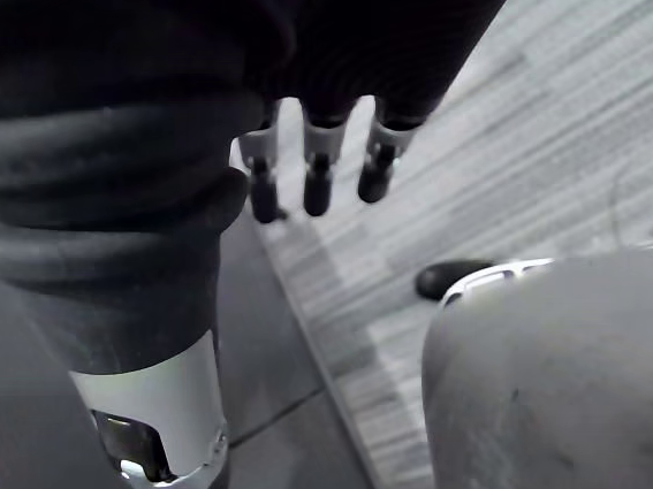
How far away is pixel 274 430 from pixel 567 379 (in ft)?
0.869

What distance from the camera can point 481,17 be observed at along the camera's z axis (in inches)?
3.01

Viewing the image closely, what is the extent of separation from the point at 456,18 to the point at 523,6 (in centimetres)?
70.2

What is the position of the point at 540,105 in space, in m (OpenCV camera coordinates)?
(0.341, -0.223, 0.580)

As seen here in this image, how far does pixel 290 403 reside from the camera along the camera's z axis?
1.183ft

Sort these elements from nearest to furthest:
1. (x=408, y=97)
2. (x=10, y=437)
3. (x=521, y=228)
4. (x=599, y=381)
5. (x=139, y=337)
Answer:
1. (x=139, y=337)
2. (x=408, y=97)
3. (x=599, y=381)
4. (x=10, y=437)
5. (x=521, y=228)

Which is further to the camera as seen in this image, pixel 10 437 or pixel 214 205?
pixel 10 437

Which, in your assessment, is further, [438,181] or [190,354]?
[438,181]

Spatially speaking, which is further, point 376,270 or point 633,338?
point 376,270

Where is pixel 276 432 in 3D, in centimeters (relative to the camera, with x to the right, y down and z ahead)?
(-4.6, 17.6, 32.0)

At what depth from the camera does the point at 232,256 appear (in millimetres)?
418

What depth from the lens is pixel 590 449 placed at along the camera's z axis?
0.111 metres

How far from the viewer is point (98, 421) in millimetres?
65

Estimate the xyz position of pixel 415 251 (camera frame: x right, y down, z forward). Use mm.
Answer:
(160, 13, 639)

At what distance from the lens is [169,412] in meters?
0.067

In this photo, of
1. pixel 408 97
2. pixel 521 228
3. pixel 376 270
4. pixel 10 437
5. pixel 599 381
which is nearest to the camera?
pixel 408 97

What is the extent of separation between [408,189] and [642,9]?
0.418 metres

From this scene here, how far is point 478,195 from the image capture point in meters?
0.606

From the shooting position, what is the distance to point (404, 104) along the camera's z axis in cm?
10.4

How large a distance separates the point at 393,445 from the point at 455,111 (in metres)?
0.604

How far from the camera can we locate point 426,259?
62.9cm

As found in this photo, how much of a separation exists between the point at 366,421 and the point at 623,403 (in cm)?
59.5

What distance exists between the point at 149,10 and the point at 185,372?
0.060 metres
